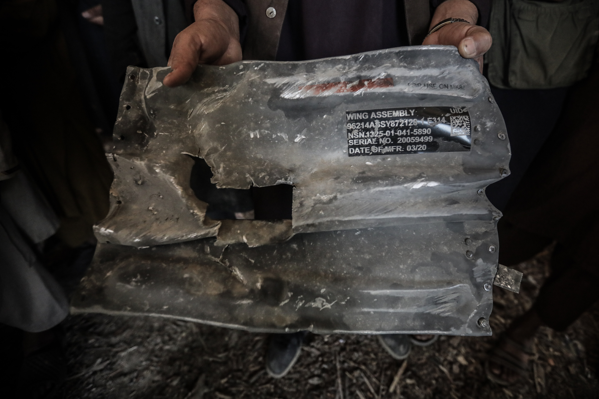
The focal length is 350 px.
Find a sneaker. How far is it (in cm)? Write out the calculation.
Position in the image: (283, 353)
Edges: (270, 376), (299, 331)
Apparent size = √((299 − 270)² + (376 − 331)²) = 54 px
Actual size ≈ 15.0 cm
Depth = focal length × actual size ÷ apparent size = 350 × 15.0 ÷ 54 = 97.2 cm
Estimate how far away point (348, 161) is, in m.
0.647
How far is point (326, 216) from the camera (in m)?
0.604
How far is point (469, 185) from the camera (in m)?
0.618
